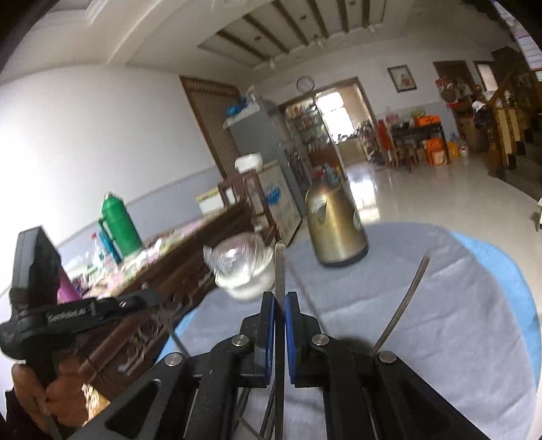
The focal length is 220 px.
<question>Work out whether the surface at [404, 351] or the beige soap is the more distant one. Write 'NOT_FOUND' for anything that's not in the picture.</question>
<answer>NOT_FOUND</answer>
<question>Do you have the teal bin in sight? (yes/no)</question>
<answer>no</answer>
